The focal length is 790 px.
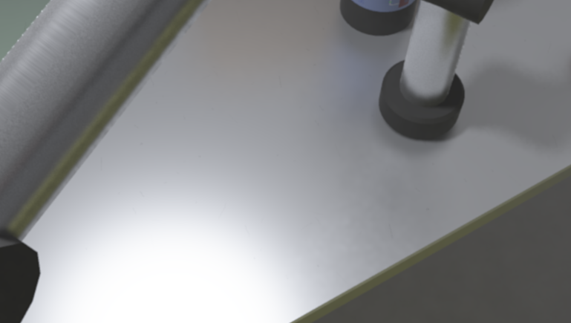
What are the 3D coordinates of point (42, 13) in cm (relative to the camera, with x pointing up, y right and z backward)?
(5.9, -9.6, -31.2)

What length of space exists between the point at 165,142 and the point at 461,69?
1.105 ft

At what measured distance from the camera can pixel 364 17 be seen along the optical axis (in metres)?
0.880

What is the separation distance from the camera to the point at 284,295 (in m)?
0.728

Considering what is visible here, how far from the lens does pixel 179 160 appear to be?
2.637 feet

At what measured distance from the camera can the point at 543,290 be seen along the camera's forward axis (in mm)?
1668

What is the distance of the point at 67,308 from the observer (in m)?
0.716

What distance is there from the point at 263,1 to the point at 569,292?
1.081 meters

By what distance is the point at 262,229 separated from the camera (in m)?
0.764

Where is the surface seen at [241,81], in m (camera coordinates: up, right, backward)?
(0.088, -0.048, -0.860)

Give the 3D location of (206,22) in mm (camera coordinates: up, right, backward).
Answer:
(160, -91, -904)

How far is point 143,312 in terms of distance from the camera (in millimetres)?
716

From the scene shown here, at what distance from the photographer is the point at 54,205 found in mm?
773

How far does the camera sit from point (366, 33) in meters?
0.900

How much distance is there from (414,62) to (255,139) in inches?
7.17
